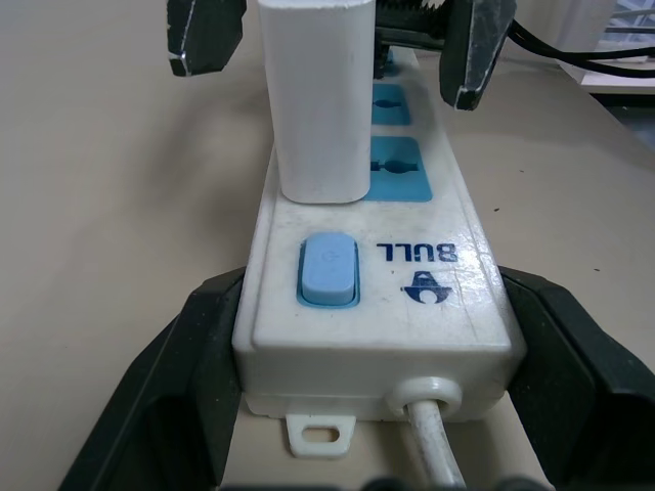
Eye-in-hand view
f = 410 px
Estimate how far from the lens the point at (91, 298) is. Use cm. 11.6
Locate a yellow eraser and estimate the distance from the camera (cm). not in this picture
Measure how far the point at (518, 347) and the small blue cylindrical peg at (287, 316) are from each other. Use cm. no small blue cylindrical peg visible
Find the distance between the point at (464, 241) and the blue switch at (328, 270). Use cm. 3.5
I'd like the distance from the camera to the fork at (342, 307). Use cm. can't see any fork
